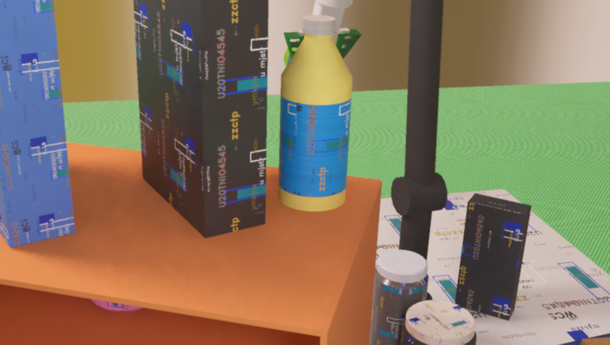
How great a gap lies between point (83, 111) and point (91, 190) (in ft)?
13.917

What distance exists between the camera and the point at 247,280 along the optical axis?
1.985ft

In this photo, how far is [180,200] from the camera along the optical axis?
70.4 centimetres

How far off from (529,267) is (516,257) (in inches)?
8.03

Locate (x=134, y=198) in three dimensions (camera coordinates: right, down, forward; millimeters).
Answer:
(-170, 25, 745)

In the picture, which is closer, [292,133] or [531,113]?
[292,133]

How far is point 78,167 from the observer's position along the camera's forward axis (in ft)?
2.665

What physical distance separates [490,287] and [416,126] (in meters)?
0.277

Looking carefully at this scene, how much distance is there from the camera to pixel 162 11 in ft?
2.168

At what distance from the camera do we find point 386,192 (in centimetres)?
377.6

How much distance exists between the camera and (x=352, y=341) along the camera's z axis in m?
0.711

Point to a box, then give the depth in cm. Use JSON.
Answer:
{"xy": [492, 255], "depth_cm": 104.9}

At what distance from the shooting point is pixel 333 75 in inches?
27.05

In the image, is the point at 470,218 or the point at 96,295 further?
the point at 470,218

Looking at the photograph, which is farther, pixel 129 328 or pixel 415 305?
pixel 415 305

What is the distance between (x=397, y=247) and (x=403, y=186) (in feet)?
1.016

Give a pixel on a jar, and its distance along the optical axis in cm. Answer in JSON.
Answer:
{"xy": [395, 293], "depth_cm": 92.7}

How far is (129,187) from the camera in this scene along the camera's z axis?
76.9 centimetres

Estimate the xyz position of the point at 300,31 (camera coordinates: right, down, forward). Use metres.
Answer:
(-0.008, -0.229, 1.222)
